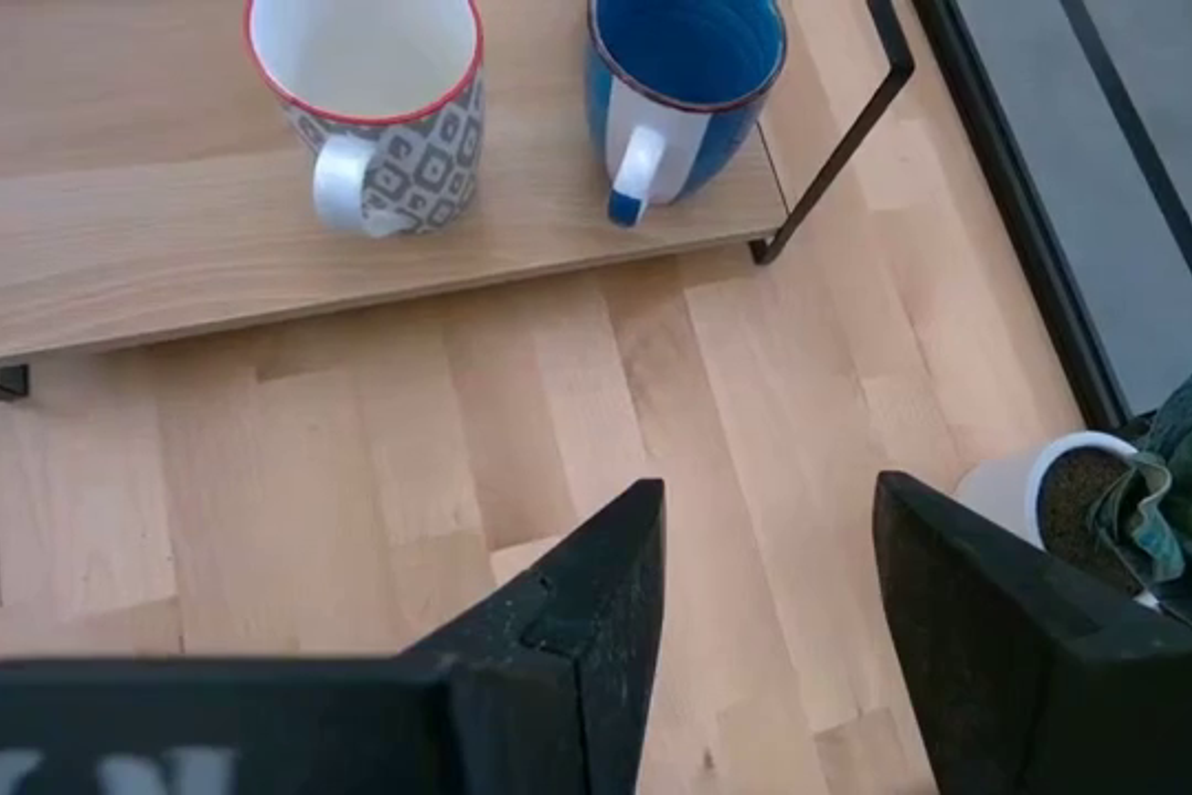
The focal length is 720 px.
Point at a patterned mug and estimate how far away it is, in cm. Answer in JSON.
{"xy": [367, 62], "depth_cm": 27.6}
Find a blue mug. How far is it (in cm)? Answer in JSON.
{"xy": [685, 54], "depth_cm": 34.7}
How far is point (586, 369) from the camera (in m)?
0.399
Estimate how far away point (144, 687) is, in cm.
3.4
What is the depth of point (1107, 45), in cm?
201.0
